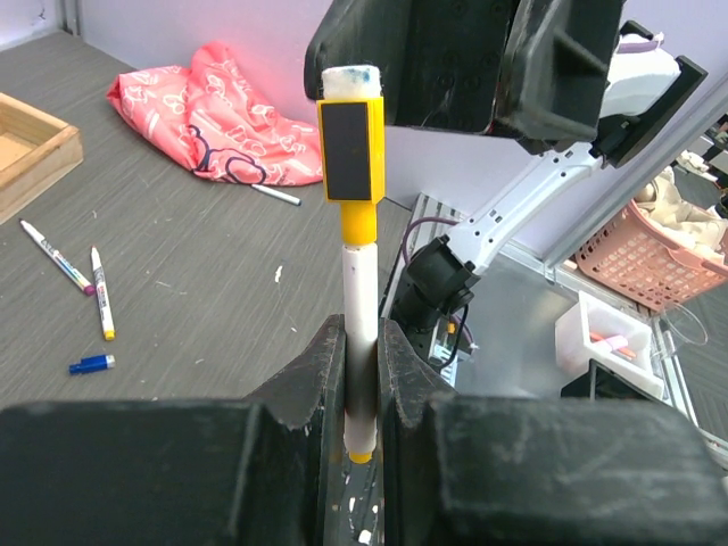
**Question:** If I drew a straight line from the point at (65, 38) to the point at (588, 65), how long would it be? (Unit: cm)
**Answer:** 93.0

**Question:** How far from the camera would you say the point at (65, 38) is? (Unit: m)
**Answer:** 0.771

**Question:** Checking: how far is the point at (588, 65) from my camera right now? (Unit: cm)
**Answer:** 14.9

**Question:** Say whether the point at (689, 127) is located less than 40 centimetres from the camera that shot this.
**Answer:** no

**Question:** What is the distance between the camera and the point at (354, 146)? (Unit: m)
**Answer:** 0.098

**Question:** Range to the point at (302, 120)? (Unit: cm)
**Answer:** 84.6

